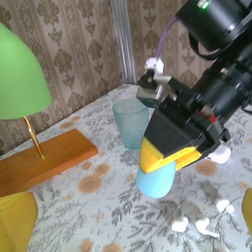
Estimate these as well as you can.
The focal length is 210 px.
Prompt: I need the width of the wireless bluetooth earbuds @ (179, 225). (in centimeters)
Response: 1.9 cm

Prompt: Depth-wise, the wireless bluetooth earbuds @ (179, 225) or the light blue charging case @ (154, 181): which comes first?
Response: The light blue charging case

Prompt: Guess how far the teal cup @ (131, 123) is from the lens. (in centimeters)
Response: 40.9 cm

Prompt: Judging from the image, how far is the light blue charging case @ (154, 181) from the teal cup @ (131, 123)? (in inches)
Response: 7.6 in

